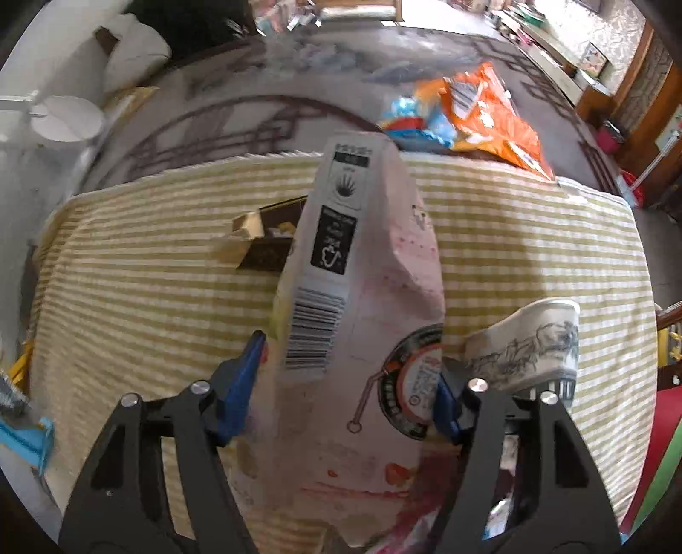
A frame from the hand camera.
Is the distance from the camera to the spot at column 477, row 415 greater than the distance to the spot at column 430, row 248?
no
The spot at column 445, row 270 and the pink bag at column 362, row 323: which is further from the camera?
the spot at column 445, row 270
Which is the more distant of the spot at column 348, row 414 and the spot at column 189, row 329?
the spot at column 189, row 329
